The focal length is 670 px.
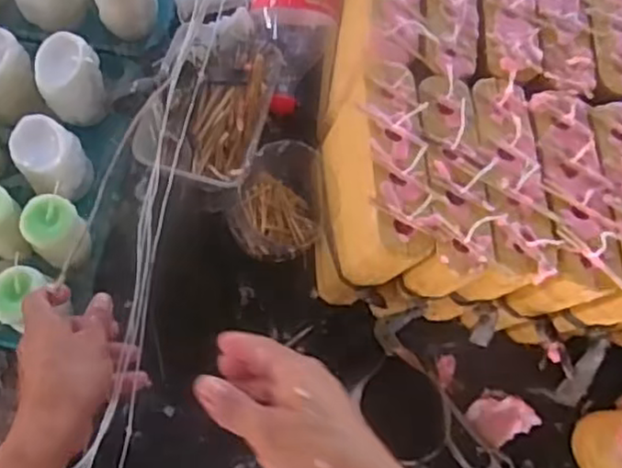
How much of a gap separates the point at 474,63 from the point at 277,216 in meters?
0.239

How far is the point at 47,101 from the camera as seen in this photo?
2.246ft

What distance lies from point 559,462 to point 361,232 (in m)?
0.324

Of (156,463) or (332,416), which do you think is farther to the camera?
(156,463)

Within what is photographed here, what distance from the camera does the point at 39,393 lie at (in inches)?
18.87

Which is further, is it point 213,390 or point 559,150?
point 559,150

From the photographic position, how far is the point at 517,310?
62.5 cm

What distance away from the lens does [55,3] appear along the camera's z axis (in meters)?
0.714

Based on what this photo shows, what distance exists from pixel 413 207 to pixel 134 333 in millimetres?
252

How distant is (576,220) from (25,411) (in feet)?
1.414

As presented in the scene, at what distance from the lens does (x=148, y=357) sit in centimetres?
65.0

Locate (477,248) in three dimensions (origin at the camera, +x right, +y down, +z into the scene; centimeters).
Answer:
(12.0, 0.9, 52.5)

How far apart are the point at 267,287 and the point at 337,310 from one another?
0.073 m

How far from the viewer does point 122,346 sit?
570mm

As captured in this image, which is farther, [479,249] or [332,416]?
[479,249]

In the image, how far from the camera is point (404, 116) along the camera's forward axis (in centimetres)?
54.2

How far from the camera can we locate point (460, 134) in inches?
21.54

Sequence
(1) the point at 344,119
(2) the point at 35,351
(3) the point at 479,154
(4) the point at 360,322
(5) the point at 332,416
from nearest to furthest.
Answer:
(5) the point at 332,416 < (2) the point at 35,351 < (3) the point at 479,154 < (1) the point at 344,119 < (4) the point at 360,322

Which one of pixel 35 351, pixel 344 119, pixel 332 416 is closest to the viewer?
pixel 332 416

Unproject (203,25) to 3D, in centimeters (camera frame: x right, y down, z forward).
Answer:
(-11.2, -21.8, 68.0)

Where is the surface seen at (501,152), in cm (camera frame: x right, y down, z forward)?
(14.8, -6.7, 55.8)

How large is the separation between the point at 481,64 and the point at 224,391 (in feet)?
1.103

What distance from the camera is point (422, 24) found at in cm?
56.8
